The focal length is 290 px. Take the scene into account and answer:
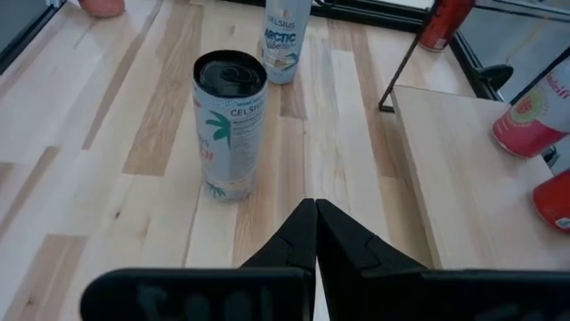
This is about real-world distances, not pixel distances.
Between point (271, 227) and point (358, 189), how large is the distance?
122 mm

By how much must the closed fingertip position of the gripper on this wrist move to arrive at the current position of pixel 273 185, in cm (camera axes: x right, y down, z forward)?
(-2.7, 0.9, 23.7)

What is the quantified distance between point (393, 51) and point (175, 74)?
403 millimetres

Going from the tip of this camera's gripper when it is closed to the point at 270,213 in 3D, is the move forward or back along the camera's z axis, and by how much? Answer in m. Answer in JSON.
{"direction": "forward", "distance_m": 0.216}

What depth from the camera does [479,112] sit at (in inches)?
16.51

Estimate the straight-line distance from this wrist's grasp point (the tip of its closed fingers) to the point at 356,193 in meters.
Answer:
0.26

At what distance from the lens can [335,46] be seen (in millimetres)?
534

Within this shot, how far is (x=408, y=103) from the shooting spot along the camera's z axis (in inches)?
15.87

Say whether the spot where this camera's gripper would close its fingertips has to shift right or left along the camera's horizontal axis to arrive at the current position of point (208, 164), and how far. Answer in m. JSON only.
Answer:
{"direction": "left", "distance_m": 0.084}

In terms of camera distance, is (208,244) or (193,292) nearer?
(193,292)

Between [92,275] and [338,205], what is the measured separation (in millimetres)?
259

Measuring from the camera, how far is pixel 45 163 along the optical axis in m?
0.32

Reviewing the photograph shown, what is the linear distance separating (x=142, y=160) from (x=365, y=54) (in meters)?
0.42

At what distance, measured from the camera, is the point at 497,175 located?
35.5 centimetres

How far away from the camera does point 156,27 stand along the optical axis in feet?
1.57

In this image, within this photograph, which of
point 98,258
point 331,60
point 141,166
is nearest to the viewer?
point 98,258

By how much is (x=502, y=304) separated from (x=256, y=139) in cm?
23.0

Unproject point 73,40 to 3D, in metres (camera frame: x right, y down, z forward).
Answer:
(-0.323, -0.183, 0.430)

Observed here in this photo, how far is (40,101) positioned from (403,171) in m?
0.48

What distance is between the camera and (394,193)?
0.37 metres

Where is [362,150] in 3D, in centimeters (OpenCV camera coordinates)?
(10.3, -1.7, 40.1)

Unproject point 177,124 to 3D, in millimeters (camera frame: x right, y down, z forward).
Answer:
(-143, -49, 374)

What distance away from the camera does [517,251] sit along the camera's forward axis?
29.7cm

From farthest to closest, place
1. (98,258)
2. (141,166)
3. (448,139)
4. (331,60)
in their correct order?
1. (331,60)
2. (448,139)
3. (141,166)
4. (98,258)

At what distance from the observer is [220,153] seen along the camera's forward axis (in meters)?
0.25

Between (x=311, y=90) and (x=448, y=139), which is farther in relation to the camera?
(x=311, y=90)
